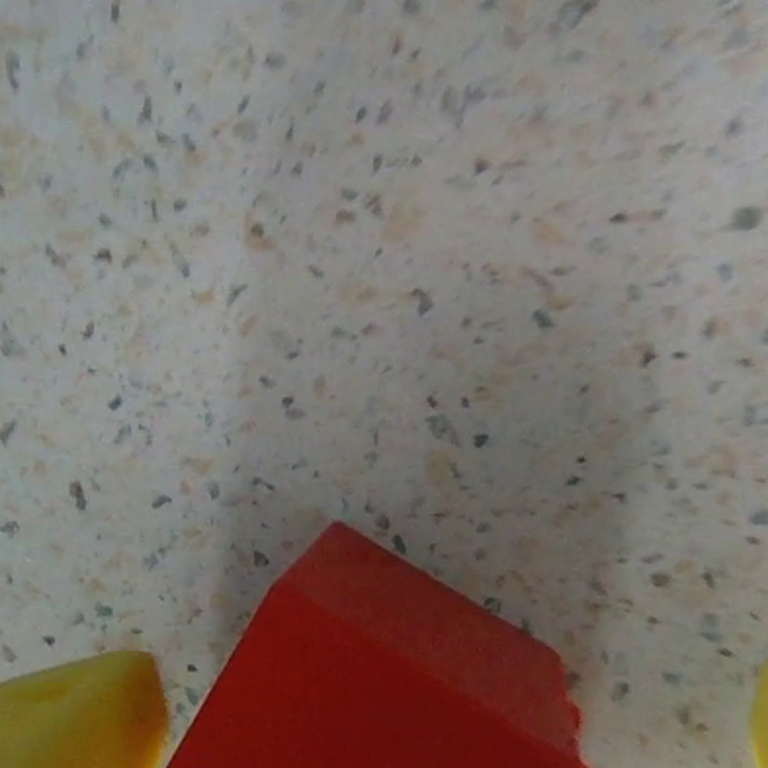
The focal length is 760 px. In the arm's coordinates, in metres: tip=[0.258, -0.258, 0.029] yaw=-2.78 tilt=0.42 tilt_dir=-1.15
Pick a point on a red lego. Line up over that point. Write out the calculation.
Red lego: at (380, 727)
Where the gripper would land: (455, 694)
Gap right in the picture: about -0.008 m
Gap up in the picture: about 0.002 m
Picture right, in the arm's axes = (cos(yaw), sin(yaw)) = (cos(-2.78), sin(-2.78)) = (-0.935, -0.354)
Picture up, in the arm's axes = (-sin(yaw), cos(yaw)) = (0.354, -0.935)
Move = gap right * picture right + gap up * picture up = -0.008 * (-0.935, -0.354) + 0.002 * (0.354, -0.935) = (0.008, 0.001) m
Goal = tip + move = (0.258, -0.258) + (0.008, 0.001) = (0.266, -0.257) m
Length of the move = sqrt(0.008^2 + 0.001^2) = 0.008 m
Lined up to begin with (within 0.02 m)? 0.008 < 0.02, so yes
